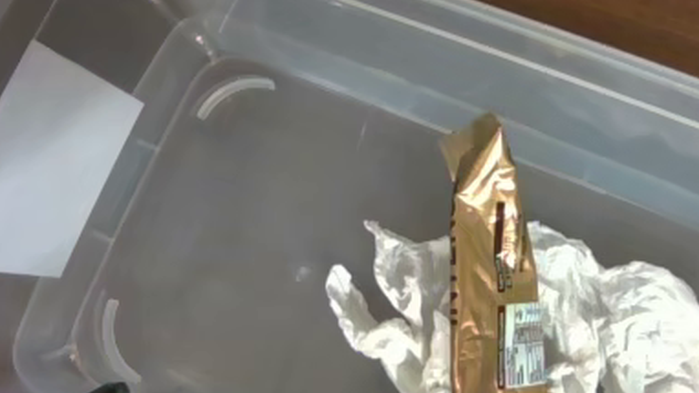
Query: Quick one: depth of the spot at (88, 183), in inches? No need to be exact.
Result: about 10 inches
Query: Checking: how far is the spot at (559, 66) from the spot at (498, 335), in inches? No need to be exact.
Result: about 4 inches
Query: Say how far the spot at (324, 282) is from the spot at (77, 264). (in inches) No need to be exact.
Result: about 4 inches
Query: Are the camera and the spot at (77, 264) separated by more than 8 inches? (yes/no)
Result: yes
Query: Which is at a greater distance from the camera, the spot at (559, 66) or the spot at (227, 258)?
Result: the spot at (227, 258)
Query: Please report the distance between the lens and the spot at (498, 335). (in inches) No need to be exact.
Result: about 8 inches
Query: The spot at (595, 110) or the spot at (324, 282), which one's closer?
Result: the spot at (595, 110)
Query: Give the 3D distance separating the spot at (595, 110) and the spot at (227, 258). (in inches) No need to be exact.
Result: about 7 inches
